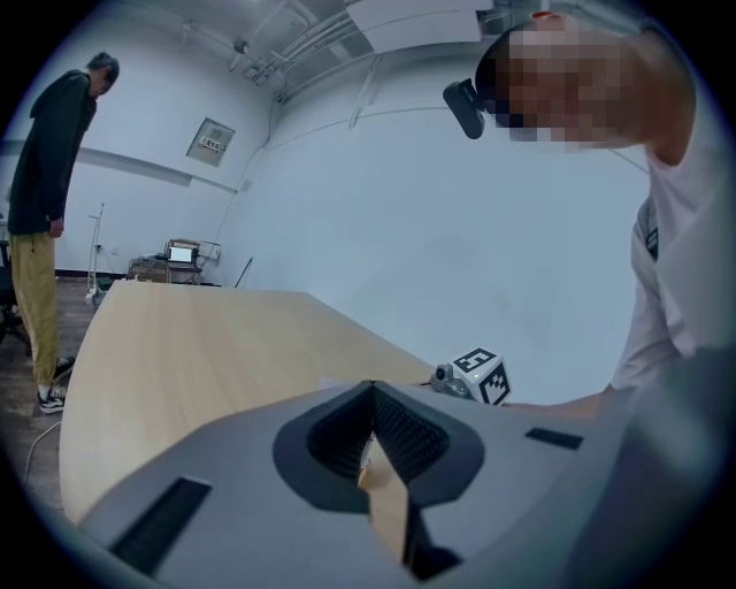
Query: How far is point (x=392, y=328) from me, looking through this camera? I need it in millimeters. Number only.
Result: 853
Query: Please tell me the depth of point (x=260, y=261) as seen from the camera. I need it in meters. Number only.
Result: 1.516
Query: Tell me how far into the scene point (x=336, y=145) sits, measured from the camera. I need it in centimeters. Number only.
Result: 108.5
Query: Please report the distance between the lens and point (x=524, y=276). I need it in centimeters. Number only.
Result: 56.4
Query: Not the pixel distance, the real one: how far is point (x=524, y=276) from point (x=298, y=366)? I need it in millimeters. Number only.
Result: 878
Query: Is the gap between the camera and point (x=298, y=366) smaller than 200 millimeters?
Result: no
